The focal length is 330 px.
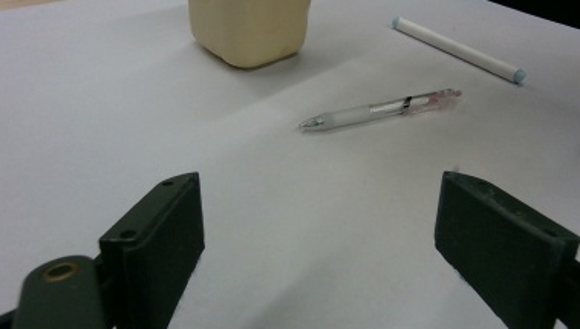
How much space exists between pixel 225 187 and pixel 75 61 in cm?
18.2

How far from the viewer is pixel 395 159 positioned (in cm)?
22.1

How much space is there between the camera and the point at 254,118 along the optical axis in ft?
0.778

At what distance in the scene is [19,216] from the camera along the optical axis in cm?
16.3

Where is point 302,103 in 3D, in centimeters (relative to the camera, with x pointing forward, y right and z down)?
(25.7, 1.0, -4.7)

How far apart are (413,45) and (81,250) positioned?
34.7 centimetres

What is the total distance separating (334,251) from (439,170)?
100 mm

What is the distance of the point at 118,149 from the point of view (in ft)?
0.663

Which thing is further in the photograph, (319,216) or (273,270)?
(319,216)

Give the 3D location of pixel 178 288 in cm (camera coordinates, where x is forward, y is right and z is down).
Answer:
(7.8, -2.6, 2.9)

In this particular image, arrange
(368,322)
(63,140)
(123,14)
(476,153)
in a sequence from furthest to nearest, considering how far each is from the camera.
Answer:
(123,14), (476,153), (63,140), (368,322)

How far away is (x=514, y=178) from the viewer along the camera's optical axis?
0.721ft

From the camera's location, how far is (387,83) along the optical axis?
0.291 meters

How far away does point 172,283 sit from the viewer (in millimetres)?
75

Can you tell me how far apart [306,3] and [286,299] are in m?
0.225

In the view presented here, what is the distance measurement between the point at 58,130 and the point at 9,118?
0.114 ft

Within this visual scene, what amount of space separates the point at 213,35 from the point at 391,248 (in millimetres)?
209

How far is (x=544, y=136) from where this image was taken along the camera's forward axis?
0.258 meters

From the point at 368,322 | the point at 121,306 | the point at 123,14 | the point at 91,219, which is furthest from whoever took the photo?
the point at 123,14

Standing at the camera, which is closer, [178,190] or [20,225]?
[178,190]

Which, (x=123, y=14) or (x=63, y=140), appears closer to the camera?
(x=63, y=140)

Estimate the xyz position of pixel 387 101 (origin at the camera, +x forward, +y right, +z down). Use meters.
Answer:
(0.255, 0.075, -0.048)

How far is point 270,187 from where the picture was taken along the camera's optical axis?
0.630 ft
